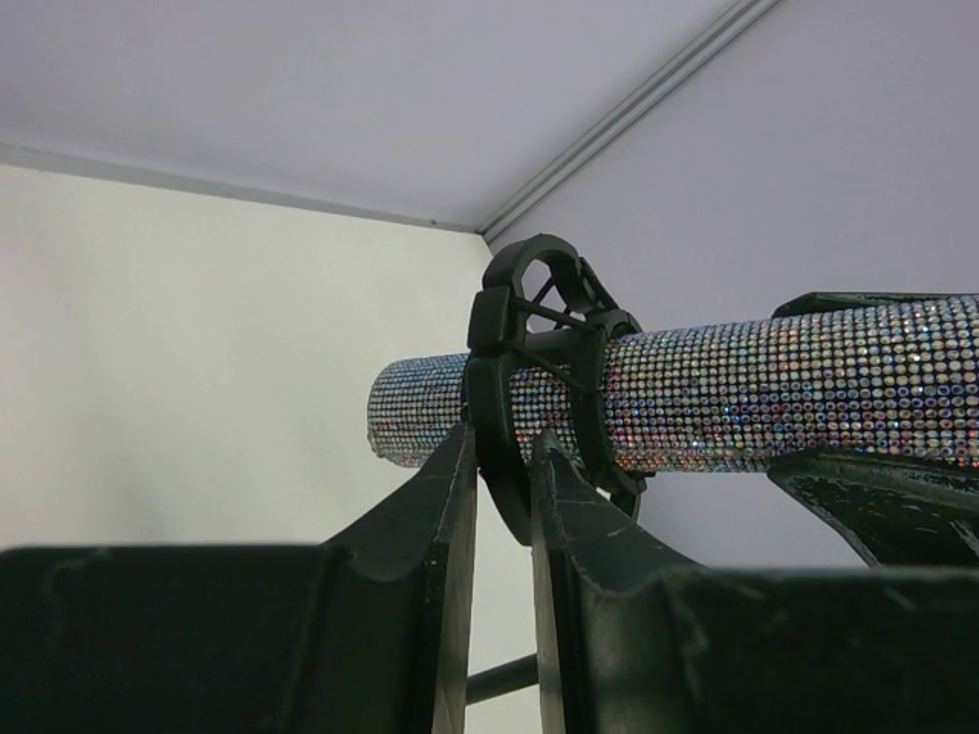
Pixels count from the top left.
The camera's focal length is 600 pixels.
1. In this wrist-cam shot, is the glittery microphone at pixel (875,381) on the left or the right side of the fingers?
right
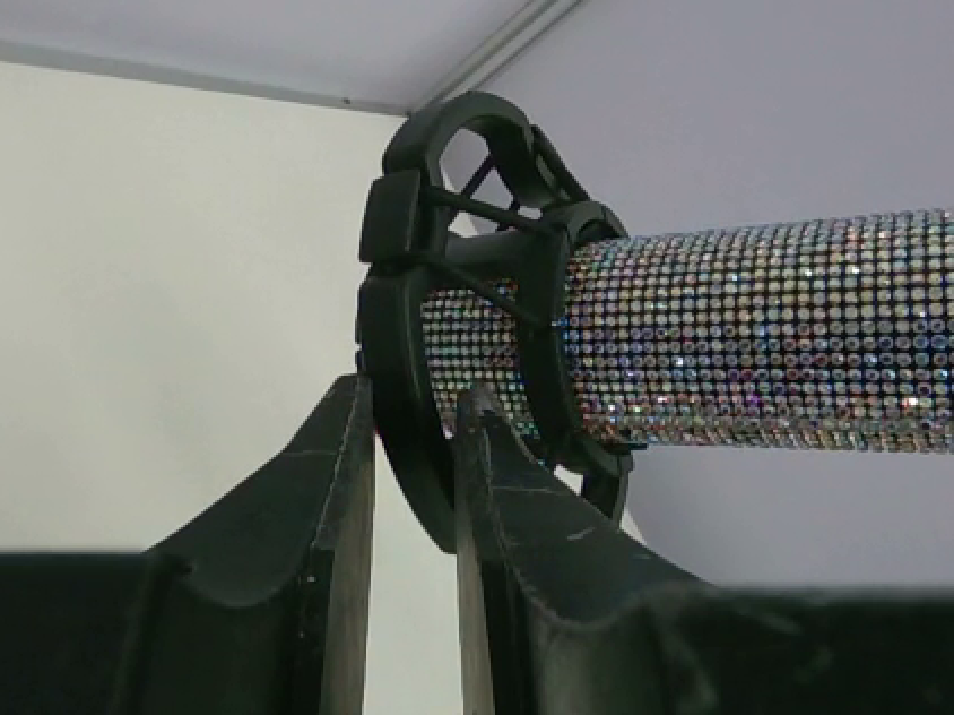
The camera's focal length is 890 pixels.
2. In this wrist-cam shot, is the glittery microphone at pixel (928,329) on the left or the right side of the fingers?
right
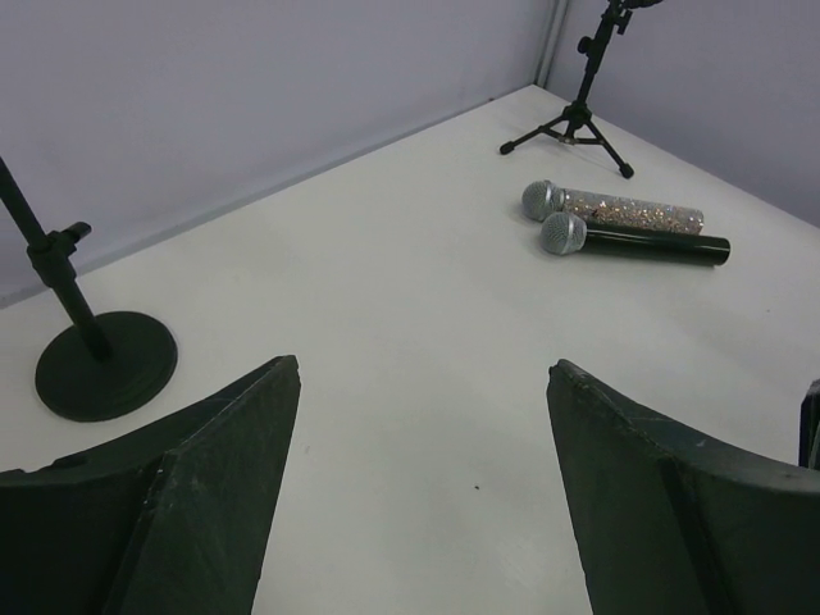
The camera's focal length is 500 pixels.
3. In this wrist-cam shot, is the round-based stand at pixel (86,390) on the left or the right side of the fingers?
left
